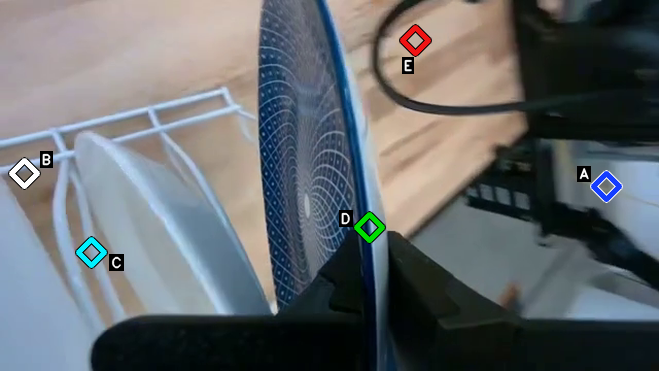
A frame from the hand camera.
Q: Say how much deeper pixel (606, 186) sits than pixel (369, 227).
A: Approximately 263.9 centimetres.
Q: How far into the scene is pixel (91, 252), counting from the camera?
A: Approximately 29.3 centimetres.
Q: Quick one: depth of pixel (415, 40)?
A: Approximately 46.6 centimetres.
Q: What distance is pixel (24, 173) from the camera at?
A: Approximately 25.9 centimetres.
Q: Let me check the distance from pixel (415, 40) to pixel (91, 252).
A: Approximately 45.7 centimetres.
